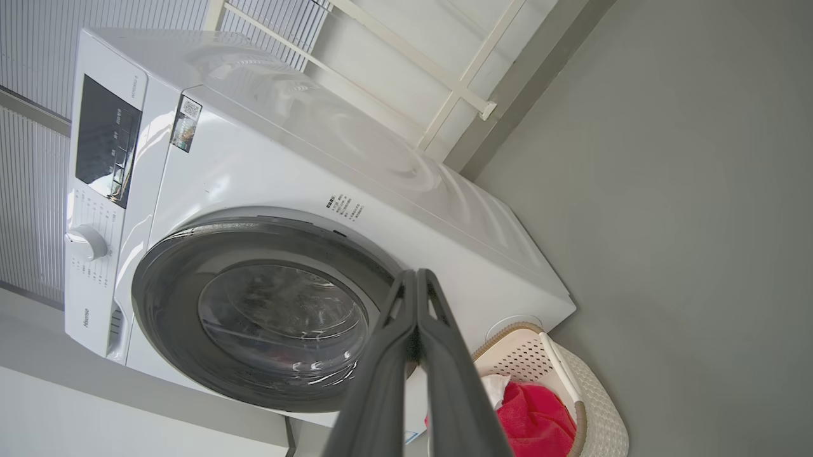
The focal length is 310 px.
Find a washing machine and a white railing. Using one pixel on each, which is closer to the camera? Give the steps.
Washing machine: at (258, 205), depth ≈ 44.1 cm
White railing: at (455, 84), depth ≈ 113.5 cm
Comparison: 44.1 < 113.5
Closer to the camera: washing machine
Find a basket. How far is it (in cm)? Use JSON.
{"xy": [521, 354], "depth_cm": 54.5}
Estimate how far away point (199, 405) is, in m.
1.567
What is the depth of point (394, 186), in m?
0.508
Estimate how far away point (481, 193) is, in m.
0.797
